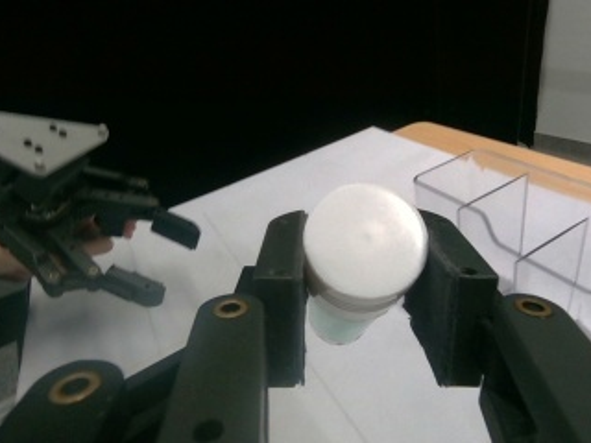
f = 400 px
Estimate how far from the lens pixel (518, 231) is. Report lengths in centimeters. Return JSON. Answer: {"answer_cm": 26.8}
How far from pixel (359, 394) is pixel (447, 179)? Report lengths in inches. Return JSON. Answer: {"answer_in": 6.0}
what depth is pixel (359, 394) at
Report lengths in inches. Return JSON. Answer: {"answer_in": 9.9}
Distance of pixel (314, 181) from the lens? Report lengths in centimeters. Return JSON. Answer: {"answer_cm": 51.0}
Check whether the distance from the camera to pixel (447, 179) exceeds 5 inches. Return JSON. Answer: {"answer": true}
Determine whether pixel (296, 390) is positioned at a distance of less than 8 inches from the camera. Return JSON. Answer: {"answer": false}
